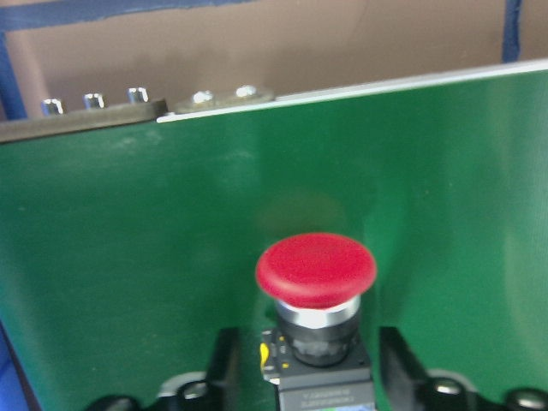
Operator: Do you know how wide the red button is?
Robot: About 3.9 centimeters.
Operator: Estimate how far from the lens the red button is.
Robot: Approximately 12.9 centimeters.
